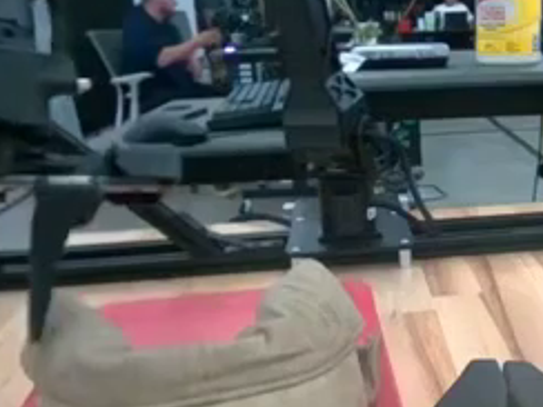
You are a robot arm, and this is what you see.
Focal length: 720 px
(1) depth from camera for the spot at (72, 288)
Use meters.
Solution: 0.771 m
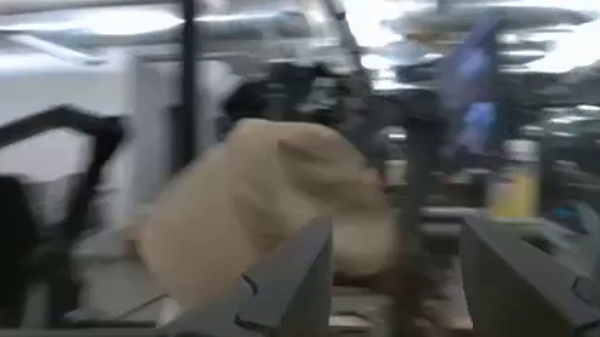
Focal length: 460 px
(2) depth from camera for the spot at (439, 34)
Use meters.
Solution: 4.364 m
